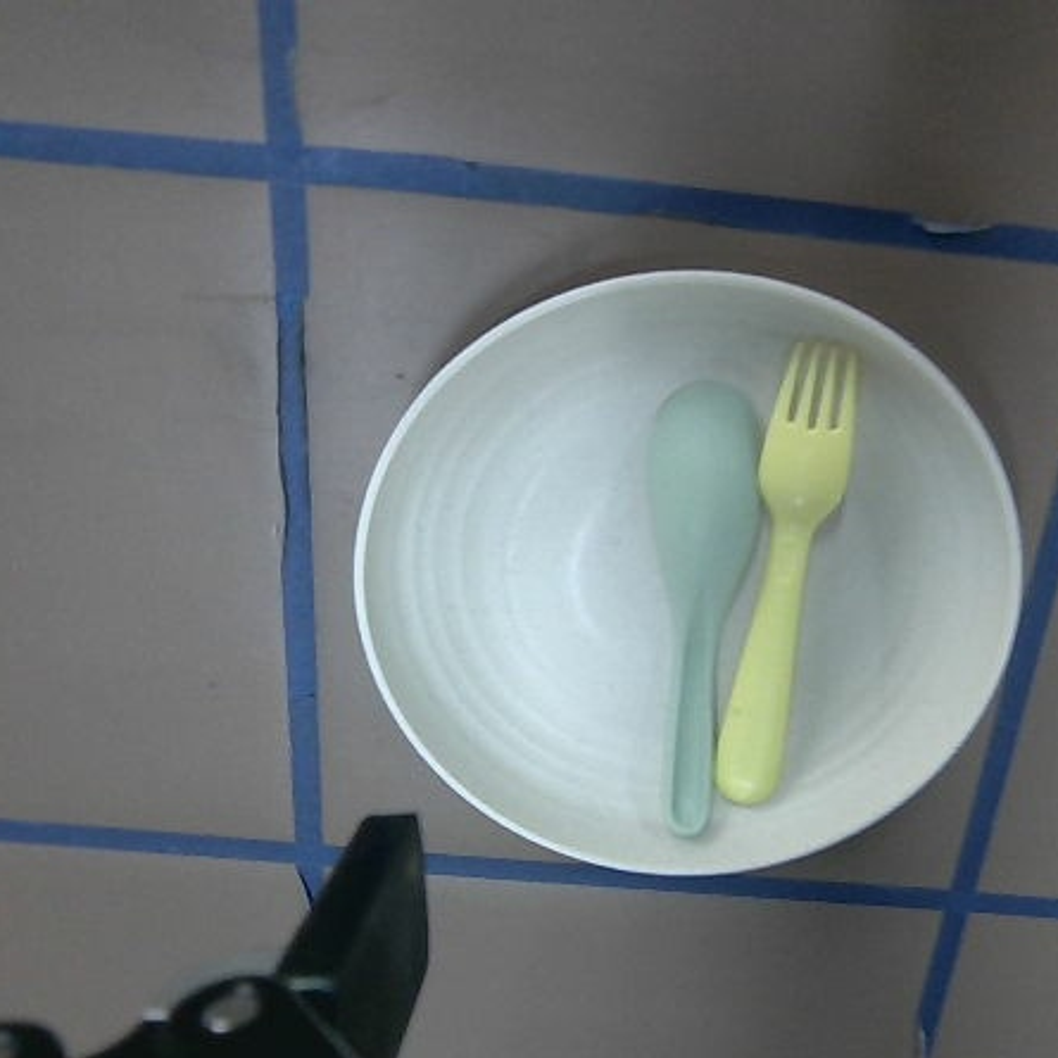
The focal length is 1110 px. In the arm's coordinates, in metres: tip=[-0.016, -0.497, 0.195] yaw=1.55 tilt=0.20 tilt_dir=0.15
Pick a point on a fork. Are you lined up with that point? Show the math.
Fork: pixel (807, 450)
Where the gripper would land: (703, 453)
Error right in the picture ≈ 0.029 m
Error up in the picture ≈ 0.002 m
Picture right, in the arm's axes = (cos(yaw), sin(yaw)) = (cos(1.55), sin(1.55)) = (0.021, 1.000)
Picture up, in the arm's axes = (-sin(yaw), cos(yaw)) = (-1.000, 0.021)
Move = error right · picture right + error up · picture up = 0.029 · (0.021, 1.000) + 0.002 · (-1.000, 0.021) = (-0.001, 0.029) m
Goal = tip + move = (-0.016, -0.497) + (-0.001, 0.029) = (-0.017, -0.468) m
Distance to move = √((-0.001)² + 0.029²) = 0.029 m
Lined up (within 0.02 m)? 0.029 ≥ 0.02, so no
